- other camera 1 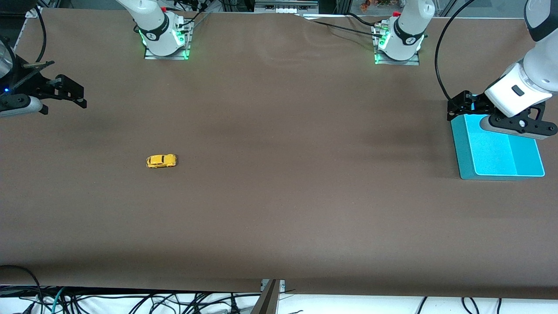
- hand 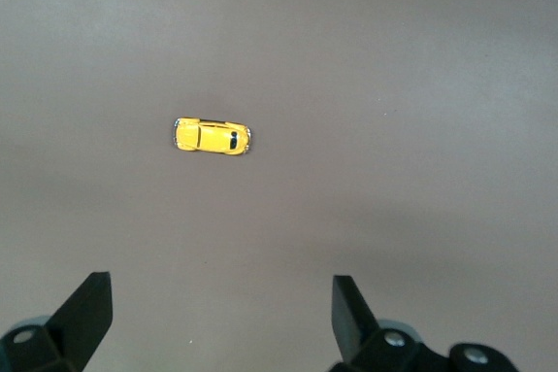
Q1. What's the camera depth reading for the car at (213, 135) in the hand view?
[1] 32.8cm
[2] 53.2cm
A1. 2

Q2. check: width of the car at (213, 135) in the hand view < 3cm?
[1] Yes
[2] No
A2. 2

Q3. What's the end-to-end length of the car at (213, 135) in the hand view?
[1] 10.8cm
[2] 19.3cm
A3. 1

